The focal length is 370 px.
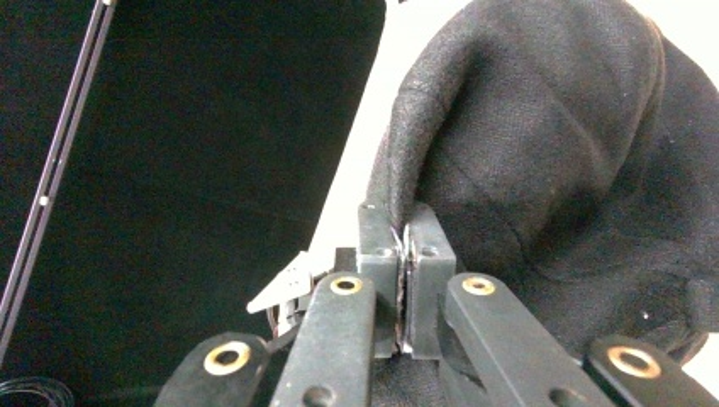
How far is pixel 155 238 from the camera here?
1.21 metres

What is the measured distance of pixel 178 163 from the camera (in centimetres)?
118.7

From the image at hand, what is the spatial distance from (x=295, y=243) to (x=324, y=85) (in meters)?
0.63

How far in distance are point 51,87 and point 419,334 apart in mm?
1228

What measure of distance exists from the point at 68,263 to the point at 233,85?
735mm

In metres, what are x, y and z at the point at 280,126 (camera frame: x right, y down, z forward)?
(-0.285, -0.280, 1.344)

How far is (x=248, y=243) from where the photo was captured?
139.2 cm

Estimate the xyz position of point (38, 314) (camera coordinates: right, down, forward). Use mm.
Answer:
(-943, 328, 1077)

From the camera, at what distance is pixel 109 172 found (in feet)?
3.55

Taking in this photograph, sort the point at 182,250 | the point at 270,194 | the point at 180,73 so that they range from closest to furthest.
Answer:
the point at 180,73 → the point at 182,250 → the point at 270,194

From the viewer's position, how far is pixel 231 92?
1222 mm

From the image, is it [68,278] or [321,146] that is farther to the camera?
[321,146]

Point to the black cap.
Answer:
(541, 144)

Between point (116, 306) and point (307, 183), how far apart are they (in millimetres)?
769

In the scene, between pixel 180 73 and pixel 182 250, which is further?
pixel 182 250

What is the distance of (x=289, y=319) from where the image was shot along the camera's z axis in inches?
17.54

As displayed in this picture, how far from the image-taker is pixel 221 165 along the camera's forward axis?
126.3cm

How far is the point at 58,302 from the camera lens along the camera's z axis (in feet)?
3.60
